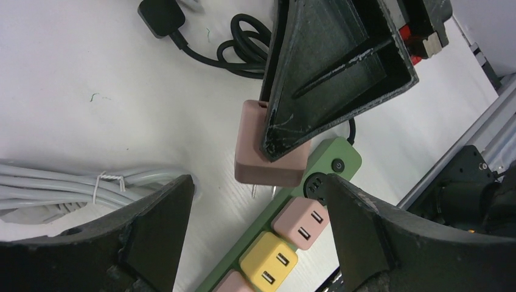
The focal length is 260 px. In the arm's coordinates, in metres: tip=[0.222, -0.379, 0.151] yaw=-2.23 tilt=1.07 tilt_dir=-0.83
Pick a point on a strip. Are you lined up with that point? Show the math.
Strip: at (331, 155)
Spot straight below the gripper: (257, 179)
Error right in the image ≈ 0.117 m
Error up in the image ≈ 0.032 m
Image right, in the arm's axes = (cos(yaw), sin(yaw)) = (cos(-2.23), sin(-2.23)) = (-0.612, -0.790)
Image up, in the arm's axes = (-sin(yaw), cos(yaw)) = (0.790, -0.612)
Move = error right × image right + error up × image up = 0.117 × (-0.612, -0.790) + 0.032 × (0.790, -0.612) = (-0.046, -0.112) m
New position = tip + move = (0.222, -0.379) + (-0.046, -0.112) = (0.176, -0.491) m
Distance to move = √((-0.046)² + (-0.112)²) = 0.121 m
Lined up (within 0.02 m)? 0.121 ≥ 0.02, so no
